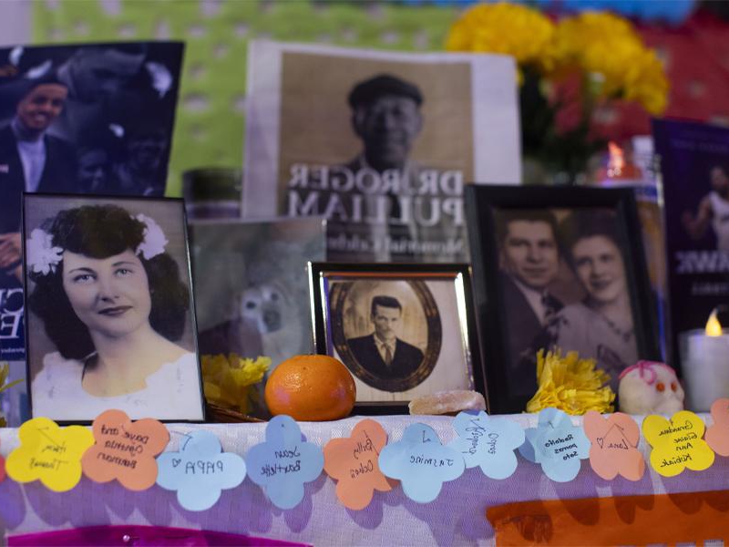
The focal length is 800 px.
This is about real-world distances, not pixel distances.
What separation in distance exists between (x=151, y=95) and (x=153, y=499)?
51 centimetres

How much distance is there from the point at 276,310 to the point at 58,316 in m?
0.25

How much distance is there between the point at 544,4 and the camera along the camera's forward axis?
1.52 m

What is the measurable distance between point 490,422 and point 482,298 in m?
0.21

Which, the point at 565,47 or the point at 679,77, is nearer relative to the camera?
the point at 565,47

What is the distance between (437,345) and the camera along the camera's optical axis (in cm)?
80

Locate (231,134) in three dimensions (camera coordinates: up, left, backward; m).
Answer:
(0.25, 0.24, -1.41)

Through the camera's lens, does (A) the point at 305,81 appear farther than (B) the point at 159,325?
Yes

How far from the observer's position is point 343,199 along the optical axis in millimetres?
1043

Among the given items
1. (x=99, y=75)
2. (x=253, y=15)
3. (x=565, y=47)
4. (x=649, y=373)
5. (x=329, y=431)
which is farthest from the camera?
(x=253, y=15)

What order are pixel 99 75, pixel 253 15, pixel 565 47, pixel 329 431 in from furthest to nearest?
pixel 253 15 → pixel 565 47 → pixel 99 75 → pixel 329 431

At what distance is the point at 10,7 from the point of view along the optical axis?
1.31m

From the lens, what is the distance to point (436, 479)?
0.64 meters

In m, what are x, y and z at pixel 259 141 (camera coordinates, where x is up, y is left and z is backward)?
(0.17, 0.14, -1.04)

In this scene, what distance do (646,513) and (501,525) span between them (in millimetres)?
136

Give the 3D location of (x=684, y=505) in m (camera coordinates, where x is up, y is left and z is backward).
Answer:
(-0.20, -0.28, -0.70)

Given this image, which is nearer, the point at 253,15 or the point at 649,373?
the point at 649,373

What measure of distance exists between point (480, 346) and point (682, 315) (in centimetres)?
35

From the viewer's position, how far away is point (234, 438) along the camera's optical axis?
63cm

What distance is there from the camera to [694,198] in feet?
3.44

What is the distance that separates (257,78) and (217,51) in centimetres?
40

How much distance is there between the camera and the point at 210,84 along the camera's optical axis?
4.66ft

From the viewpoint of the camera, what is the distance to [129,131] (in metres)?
0.92
